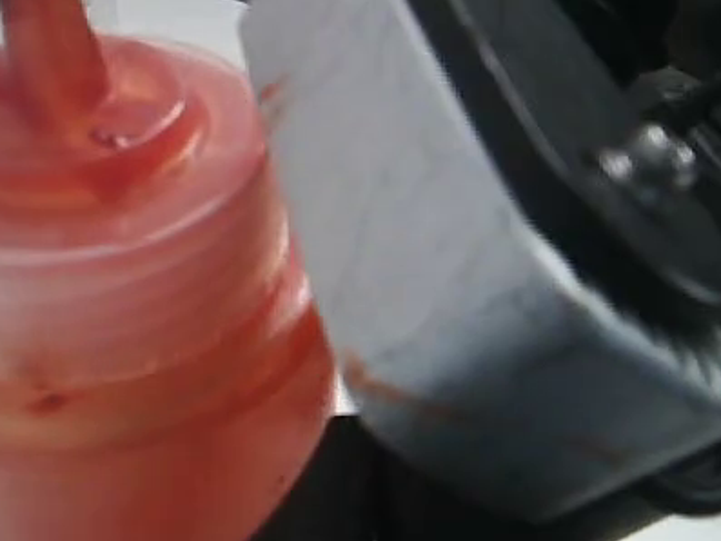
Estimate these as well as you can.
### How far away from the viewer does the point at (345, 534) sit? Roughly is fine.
That's 9 centimetres.

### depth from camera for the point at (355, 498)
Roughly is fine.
Close to 10 centimetres.

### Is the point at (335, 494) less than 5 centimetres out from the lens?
no

